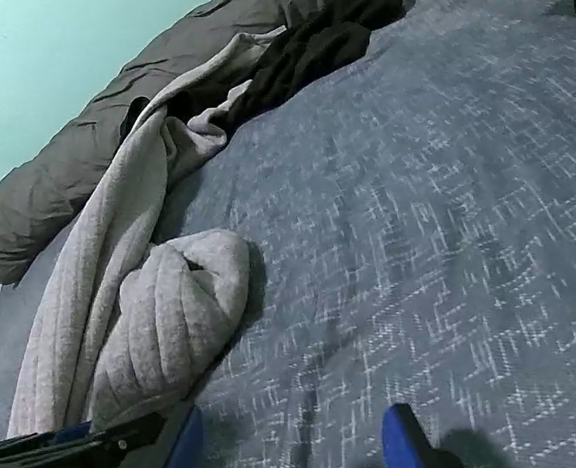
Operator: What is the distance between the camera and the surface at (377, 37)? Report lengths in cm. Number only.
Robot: 47.9
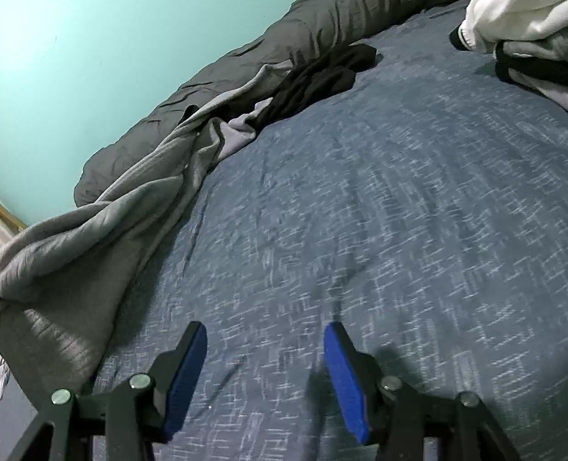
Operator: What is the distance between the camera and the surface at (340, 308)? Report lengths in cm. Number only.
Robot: 17.3
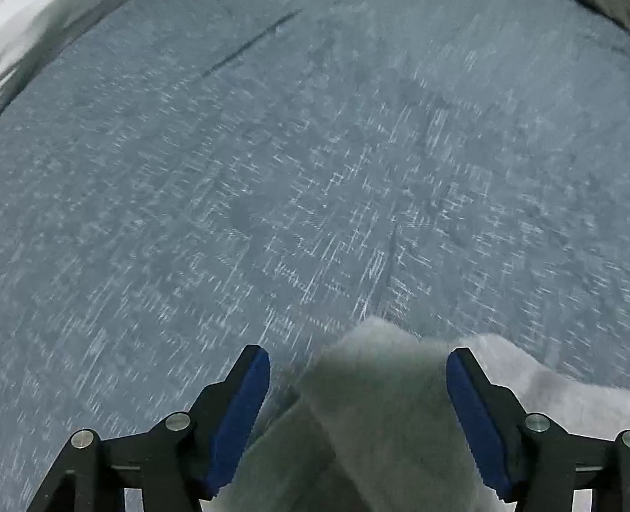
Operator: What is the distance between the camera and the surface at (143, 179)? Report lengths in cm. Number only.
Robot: 25.5
